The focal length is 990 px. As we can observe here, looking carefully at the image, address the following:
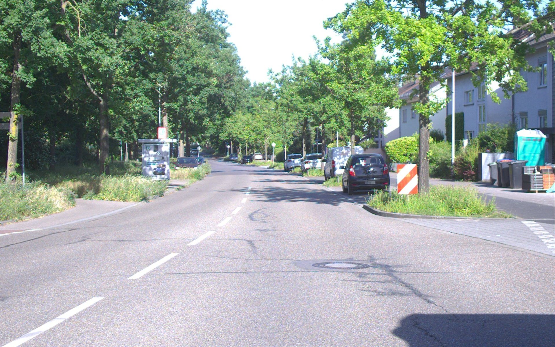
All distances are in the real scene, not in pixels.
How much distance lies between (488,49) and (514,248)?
10.4 metres

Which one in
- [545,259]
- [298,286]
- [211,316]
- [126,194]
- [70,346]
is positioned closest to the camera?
[70,346]

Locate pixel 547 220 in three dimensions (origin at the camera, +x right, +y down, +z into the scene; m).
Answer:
(5.68, 1.05, 20.74)

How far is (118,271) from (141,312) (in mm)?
3425

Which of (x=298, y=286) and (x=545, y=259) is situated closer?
(x=298, y=286)

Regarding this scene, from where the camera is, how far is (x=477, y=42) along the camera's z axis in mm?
23926

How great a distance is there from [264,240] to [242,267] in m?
4.31

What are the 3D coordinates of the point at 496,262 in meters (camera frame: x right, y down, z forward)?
(3.16, 1.32, 14.13)

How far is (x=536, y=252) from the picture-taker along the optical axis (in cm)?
1551

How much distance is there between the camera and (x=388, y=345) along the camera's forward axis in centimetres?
795

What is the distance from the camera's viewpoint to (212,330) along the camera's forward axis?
8684 millimetres

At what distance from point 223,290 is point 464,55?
1461cm

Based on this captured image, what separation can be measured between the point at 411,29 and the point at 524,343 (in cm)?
1651

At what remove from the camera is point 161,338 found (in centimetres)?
825

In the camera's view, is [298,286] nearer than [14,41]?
Yes

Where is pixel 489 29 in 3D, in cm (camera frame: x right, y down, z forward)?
(525, -342, 2429)

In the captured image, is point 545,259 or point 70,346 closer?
point 70,346

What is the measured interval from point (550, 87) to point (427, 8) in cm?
2850

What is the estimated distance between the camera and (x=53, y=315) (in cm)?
947

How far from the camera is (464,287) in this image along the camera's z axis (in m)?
11.4

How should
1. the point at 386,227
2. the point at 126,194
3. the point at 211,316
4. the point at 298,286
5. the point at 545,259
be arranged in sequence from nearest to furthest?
the point at 211,316 → the point at 298,286 → the point at 545,259 → the point at 386,227 → the point at 126,194

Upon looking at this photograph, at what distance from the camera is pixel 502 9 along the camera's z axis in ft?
80.4

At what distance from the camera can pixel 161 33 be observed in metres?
36.1
